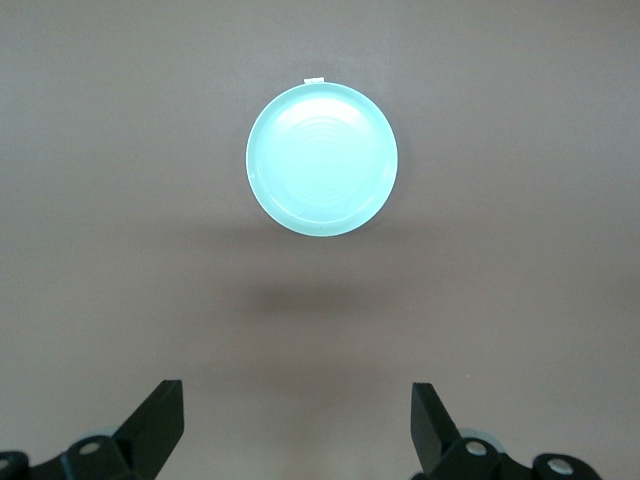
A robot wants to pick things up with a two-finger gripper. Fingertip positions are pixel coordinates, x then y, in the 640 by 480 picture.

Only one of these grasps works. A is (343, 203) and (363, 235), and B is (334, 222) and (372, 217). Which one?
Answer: A

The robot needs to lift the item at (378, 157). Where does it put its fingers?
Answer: [[359, 198], [381, 214]]

